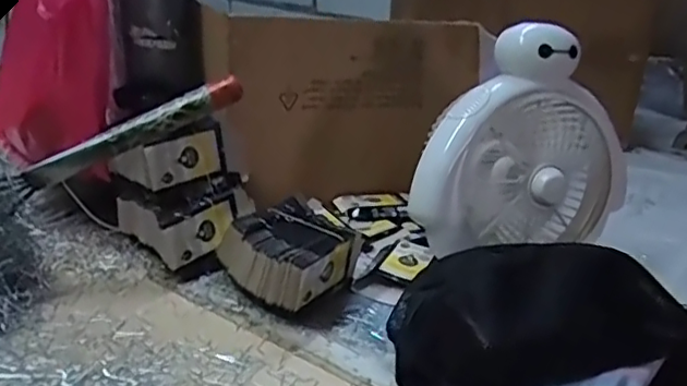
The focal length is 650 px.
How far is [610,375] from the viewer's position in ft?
1.803

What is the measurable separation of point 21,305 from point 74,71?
0.252m

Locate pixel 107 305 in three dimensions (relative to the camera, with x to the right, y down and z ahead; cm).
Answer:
(-22.7, 10.9, 62.8)

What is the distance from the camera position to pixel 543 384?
0.554 m

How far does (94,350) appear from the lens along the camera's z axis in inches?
22.13

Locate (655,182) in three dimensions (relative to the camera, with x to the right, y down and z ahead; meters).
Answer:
(0.524, -0.017, 1.095)

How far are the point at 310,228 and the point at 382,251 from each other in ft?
0.473

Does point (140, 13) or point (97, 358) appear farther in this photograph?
point (140, 13)

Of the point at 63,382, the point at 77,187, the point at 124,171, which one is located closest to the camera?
the point at 63,382

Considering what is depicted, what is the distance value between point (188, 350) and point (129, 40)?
0.366 meters

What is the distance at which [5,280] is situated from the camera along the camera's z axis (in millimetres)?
584

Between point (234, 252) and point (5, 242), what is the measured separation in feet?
0.686

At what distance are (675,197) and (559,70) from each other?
0.531 meters

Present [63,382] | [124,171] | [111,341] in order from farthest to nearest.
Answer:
[124,171]
[111,341]
[63,382]

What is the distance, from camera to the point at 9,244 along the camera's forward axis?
609 mm

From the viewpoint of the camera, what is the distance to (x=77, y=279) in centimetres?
67.2

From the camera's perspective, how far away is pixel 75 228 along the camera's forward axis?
76.9cm

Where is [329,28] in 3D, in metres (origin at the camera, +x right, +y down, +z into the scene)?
(-0.016, -0.196, 0.780)

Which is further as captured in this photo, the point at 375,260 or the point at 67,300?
the point at 375,260

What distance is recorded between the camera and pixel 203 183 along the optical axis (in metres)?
0.702

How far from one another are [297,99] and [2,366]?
1.474 ft

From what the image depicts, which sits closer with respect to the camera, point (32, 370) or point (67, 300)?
point (32, 370)

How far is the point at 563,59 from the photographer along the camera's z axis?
642 millimetres
